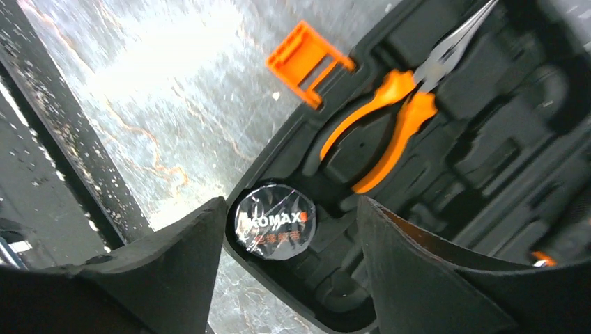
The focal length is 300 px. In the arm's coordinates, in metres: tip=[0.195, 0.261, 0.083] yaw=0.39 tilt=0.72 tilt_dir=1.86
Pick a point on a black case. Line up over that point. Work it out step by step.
Black case: at (483, 184)
Going straight down, the gripper lands at: (286, 183)
Offset right in the picture ≈ 0.140 m
Offset up in the picture ≈ -0.004 m
Picture right, in the arm's axes = (cos(yaw), sin(yaw)) = (cos(0.39), sin(0.39)) = (0.925, 0.380)
Picture up, in the arm's axes = (-sin(yaw), cos(yaw)) = (-0.380, 0.925)
Move = offset right · picture right + offset up · picture up = 0.140 · (0.925, 0.380) + (-0.004) · (-0.380, 0.925) = (0.131, 0.050) m
Target = tip + move = (0.195, 0.261) + (0.131, 0.050) = (0.326, 0.311) m
Length of the move = √(0.131² + 0.050²) = 0.140 m
Lined up before the move (within 0.02 m)? 0.140 ≥ 0.02, so no
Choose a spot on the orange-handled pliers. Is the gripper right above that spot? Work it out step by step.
Orange-handled pliers: at (396, 88)
Going straight down, the gripper lands at: (286, 183)
Offset right in the picture ≈ 0.069 m
Offset up in the picture ≈ 0.059 m
Picture right, in the arm's axes = (cos(yaw), sin(yaw)) = (cos(0.39), sin(0.39)) = (0.925, 0.380)
Picture up, in the arm's axes = (-sin(yaw), cos(yaw)) = (-0.380, 0.925)
Move = offset right · picture right + offset up · picture up = 0.069 · (0.925, 0.380) + 0.059 · (-0.380, 0.925) = (0.041, 0.081) m
Target = tip + move = (0.195, 0.261) + (0.041, 0.081) = (0.236, 0.342) m
Length of the move = √(0.041² + 0.081²) = 0.091 m
Lined up (within 0.02 m)? 0.091 ≥ 0.02, so no
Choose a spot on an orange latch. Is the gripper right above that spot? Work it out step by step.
Orange latch: at (304, 49)
Going straight down, the gripper lands at: (286, 183)
Offset right in the picture ≈ 0.013 m
Offset up in the picture ≈ 0.087 m
Picture right, in the arm's axes = (cos(yaw), sin(yaw)) = (cos(0.39), sin(0.39)) = (0.925, 0.380)
Picture up, in the arm's axes = (-sin(yaw), cos(yaw)) = (-0.380, 0.925)
Move = offset right · picture right + offset up · picture up = 0.013 · (0.925, 0.380) + 0.087 · (-0.380, 0.925) = (-0.021, 0.085) m
Target = tip + move = (0.195, 0.261) + (-0.021, 0.085) = (0.174, 0.346) m
Length of the move = √((-0.021)² + 0.085²) = 0.088 m
Lined up (within 0.02 m)? 0.088 ≥ 0.02, so no
